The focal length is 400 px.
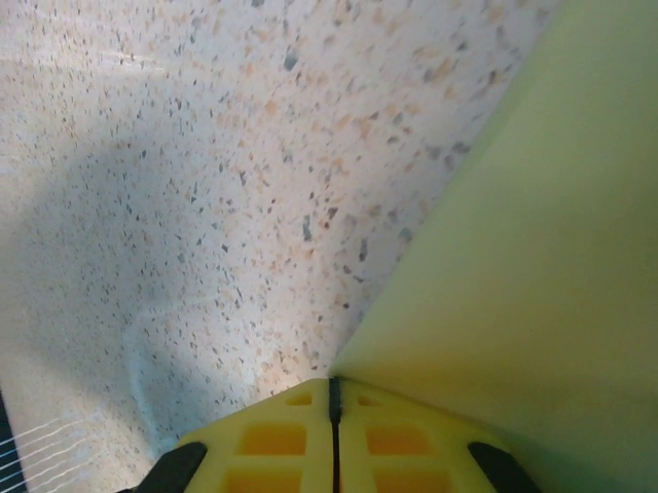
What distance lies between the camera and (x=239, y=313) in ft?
0.39

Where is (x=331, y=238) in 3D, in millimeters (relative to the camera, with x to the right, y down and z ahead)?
(0, -3, 88)

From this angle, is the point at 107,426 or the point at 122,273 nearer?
the point at 122,273

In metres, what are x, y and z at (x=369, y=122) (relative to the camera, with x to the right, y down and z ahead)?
(0.007, -0.024, 0.076)

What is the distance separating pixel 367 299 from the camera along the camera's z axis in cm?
8.5

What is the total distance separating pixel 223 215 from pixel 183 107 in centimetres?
3.5

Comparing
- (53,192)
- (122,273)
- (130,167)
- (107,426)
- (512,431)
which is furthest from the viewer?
(107,426)

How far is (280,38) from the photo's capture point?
0.09m

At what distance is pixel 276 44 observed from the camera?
3.46 inches

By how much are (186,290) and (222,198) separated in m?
0.04

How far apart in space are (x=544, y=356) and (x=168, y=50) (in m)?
0.12

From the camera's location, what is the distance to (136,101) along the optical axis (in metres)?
0.14

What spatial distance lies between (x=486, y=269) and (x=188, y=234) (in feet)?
0.32

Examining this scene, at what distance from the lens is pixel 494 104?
2.37 inches

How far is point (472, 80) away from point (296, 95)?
39 millimetres

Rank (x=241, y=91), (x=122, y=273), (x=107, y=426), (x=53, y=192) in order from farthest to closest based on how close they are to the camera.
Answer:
(x=107, y=426) > (x=53, y=192) > (x=122, y=273) > (x=241, y=91)

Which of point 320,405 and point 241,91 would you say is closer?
point 320,405

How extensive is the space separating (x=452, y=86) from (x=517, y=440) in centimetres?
5.8

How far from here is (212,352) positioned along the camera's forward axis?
13.4 cm

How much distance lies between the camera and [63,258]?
23.4 centimetres

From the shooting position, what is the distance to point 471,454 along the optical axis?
0.06 metres

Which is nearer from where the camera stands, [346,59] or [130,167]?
[346,59]

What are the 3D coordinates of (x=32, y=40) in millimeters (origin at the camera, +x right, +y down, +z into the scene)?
(-146, -103, 195)
